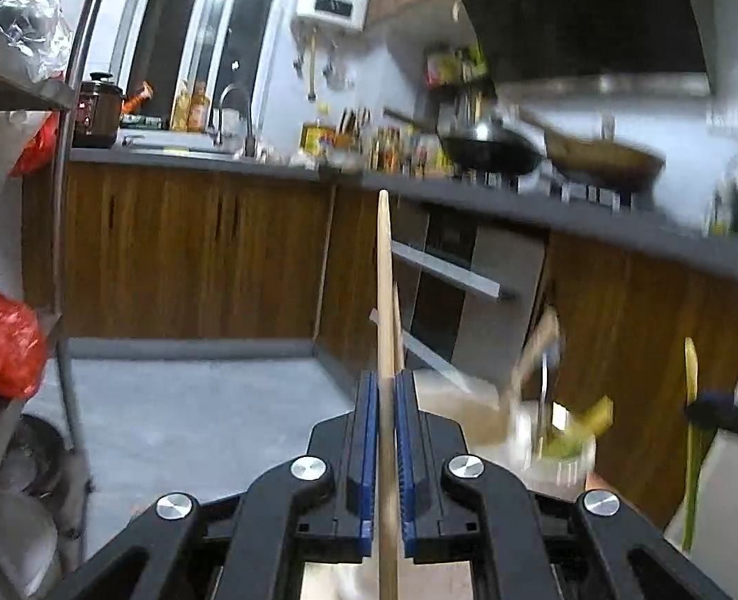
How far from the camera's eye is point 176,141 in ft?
5.768

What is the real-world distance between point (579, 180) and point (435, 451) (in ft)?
3.208

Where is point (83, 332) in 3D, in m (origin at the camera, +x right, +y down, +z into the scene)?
(-1.081, 0.134, 1.365)

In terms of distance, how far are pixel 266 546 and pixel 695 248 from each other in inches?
23.35

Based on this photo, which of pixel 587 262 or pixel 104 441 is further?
pixel 104 441

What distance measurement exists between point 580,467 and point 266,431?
1.164 m

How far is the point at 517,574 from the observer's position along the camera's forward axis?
54 mm

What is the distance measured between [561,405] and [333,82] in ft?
6.281

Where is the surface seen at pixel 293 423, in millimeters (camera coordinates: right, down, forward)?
(-245, 400, 1335)

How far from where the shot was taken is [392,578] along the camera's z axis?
9.8 cm

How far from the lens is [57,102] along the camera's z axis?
0.514m

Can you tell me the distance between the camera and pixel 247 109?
74.37 inches

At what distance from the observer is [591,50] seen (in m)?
1.017

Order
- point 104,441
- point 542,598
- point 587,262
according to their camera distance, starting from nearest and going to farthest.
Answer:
1. point 542,598
2. point 587,262
3. point 104,441

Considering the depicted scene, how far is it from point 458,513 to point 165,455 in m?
1.200

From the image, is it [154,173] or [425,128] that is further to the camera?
[154,173]

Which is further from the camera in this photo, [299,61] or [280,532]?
[299,61]

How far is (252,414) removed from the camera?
53.01 inches

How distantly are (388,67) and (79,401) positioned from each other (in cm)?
193.1

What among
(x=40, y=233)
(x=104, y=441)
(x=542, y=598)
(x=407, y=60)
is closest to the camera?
(x=542, y=598)

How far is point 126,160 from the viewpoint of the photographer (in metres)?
1.249

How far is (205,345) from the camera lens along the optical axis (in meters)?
1.593

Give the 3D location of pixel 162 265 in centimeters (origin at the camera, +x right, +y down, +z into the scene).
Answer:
(-74.9, -11.9, 143.1)
